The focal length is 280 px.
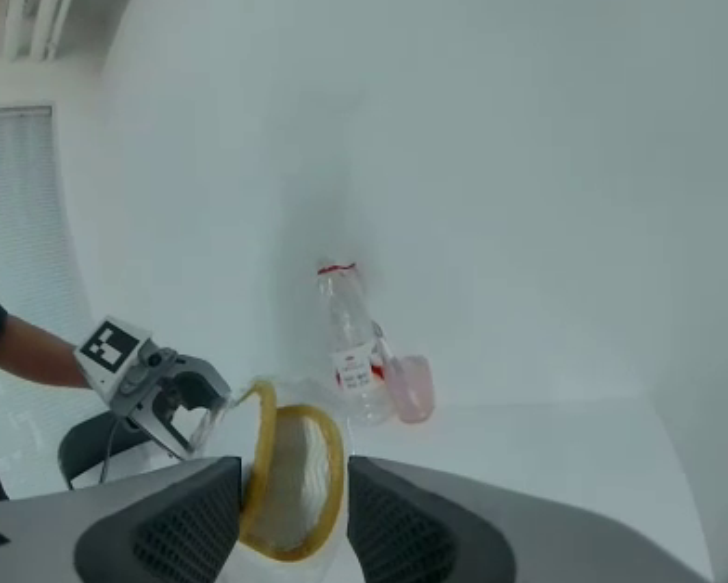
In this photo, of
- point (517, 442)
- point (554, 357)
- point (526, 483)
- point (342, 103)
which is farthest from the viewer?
point (342, 103)

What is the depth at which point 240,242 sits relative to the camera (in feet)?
1.971

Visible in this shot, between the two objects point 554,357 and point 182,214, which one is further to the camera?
point 182,214

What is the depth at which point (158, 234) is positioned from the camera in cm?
70.4

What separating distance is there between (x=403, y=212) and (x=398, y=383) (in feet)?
0.932

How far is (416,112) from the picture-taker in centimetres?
40.8

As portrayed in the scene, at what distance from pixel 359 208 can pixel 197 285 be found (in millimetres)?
495

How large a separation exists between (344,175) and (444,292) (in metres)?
0.260

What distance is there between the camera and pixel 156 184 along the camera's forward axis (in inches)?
26.76

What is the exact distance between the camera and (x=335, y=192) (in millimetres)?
498

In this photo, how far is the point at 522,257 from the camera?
0.391 meters

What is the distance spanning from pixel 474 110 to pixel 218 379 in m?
0.509

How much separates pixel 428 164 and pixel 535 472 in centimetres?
43.3

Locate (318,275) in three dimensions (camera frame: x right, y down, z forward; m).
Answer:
(-0.080, -0.029, 0.498)

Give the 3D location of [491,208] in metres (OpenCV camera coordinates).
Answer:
(0.183, -0.118, 0.397)

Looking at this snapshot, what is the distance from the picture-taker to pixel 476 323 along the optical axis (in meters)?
0.439

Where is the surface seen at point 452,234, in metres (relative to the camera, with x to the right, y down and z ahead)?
(0.134, -0.085, 0.429)

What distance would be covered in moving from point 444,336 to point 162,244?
2.631ft

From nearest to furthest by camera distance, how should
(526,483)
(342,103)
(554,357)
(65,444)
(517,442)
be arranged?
(526,483), (517,442), (554,357), (342,103), (65,444)

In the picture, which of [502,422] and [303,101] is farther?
[303,101]

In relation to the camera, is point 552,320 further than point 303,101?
No

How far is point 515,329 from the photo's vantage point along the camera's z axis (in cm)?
41.4

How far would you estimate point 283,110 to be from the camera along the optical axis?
0.505 m
